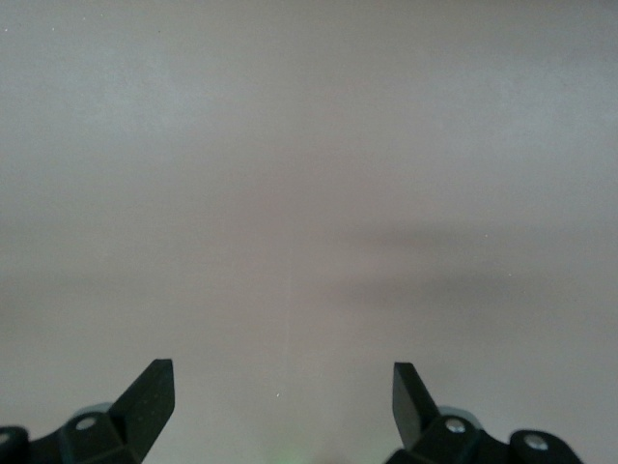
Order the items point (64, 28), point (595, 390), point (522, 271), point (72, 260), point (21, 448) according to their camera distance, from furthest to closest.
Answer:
point (595, 390) > point (522, 271) > point (72, 260) > point (64, 28) > point (21, 448)

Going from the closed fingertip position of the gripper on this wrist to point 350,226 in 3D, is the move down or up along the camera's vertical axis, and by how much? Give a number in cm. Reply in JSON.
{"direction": "up", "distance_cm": 7.0}

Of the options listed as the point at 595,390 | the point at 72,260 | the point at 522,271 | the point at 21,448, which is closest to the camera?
the point at 21,448

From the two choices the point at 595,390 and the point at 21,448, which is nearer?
the point at 21,448

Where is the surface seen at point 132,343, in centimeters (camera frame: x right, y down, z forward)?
(-28.5, 17.6, 59.3)

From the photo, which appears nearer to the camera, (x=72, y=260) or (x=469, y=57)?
(x=469, y=57)

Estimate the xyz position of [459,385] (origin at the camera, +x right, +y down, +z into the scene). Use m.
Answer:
(0.253, 0.260, 0.636)

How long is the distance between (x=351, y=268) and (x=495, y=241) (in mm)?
229

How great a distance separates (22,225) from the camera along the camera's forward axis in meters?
0.54

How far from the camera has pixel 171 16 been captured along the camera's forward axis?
491 millimetres

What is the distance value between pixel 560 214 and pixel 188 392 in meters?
0.66

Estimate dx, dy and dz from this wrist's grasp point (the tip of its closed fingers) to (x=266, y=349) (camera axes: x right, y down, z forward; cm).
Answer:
(-6.3, 12.8, 44.2)

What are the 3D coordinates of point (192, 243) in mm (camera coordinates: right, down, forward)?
(-178, 14, 561)

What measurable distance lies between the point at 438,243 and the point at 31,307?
2.092 feet

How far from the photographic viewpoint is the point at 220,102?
518mm

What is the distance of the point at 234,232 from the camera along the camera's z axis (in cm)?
56.0

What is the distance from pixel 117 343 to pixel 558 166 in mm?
738

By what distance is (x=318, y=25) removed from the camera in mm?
501

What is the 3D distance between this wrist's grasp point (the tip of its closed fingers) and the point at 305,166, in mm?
410

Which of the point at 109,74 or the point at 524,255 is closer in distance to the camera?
the point at 109,74

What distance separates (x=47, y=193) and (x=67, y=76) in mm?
166

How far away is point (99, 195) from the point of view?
539mm

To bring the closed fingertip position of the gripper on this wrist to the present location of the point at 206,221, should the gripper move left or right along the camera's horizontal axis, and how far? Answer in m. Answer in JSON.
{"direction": "left", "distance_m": 0.145}

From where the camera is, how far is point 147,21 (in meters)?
0.49

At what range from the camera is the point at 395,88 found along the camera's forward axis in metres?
0.52

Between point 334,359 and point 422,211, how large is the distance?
10.94 inches

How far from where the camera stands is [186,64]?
0.51m
